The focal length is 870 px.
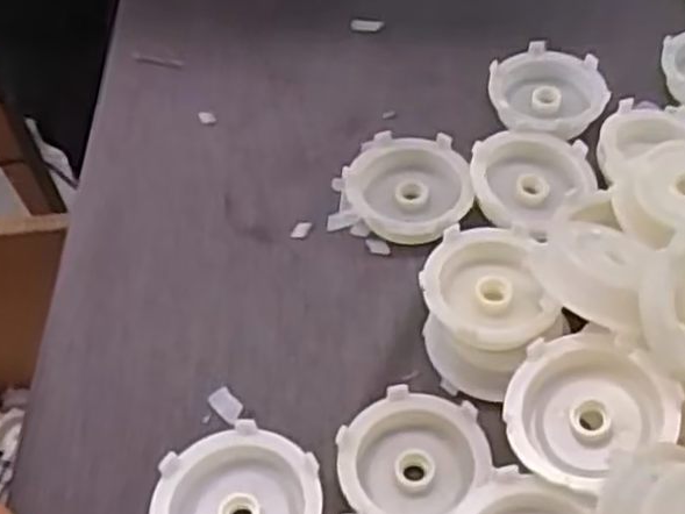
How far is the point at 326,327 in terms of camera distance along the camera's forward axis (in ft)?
1.185

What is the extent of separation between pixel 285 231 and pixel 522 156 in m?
0.115

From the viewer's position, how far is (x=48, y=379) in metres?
0.354

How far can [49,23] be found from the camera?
77.0cm

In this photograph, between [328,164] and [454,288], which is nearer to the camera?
[454,288]

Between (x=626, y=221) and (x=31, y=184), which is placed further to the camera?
(x=31, y=184)

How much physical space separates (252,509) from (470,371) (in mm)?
93

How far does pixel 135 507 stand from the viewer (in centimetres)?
31.3

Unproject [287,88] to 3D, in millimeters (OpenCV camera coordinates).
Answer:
(-28, -86, 448)

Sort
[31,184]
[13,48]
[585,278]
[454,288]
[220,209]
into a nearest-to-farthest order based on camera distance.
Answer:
[585,278] → [454,288] → [220,209] → [13,48] → [31,184]

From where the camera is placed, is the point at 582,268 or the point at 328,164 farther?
the point at 328,164

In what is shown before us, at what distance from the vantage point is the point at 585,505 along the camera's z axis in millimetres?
275

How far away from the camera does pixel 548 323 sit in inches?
12.30

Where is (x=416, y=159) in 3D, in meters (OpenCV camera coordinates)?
(0.035, -0.046, 0.410)

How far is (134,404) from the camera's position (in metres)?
0.346

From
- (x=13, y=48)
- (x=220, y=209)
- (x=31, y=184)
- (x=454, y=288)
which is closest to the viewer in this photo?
(x=454, y=288)

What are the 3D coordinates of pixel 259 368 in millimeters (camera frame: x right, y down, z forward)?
(-33, 44, 350)

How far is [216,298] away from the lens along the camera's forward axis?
0.375m

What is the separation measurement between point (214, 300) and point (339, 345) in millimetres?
59

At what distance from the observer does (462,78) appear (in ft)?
1.434

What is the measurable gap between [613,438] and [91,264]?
23.1 centimetres

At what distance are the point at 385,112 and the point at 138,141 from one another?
0.121m

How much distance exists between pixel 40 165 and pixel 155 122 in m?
0.580
